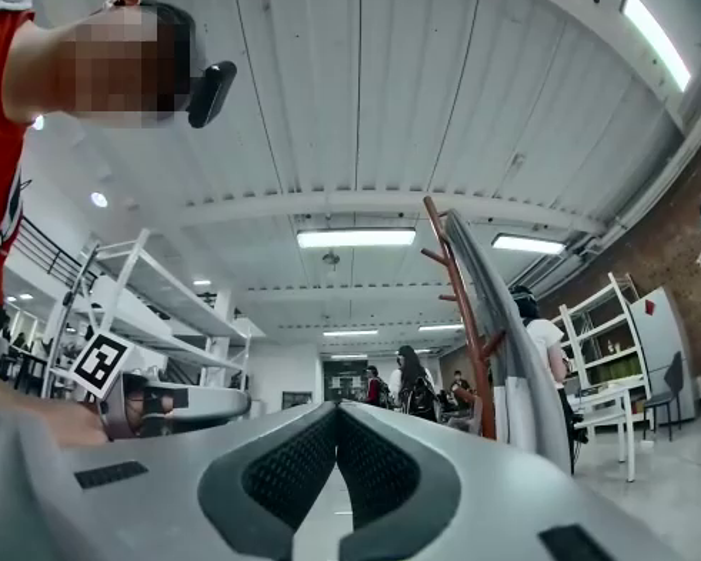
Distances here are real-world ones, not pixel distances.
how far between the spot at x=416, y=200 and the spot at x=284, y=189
~1.24 meters.

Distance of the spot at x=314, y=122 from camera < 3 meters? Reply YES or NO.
YES.

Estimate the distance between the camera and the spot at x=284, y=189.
~1.90 meters.

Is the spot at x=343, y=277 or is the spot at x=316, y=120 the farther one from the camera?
The spot at x=343, y=277.

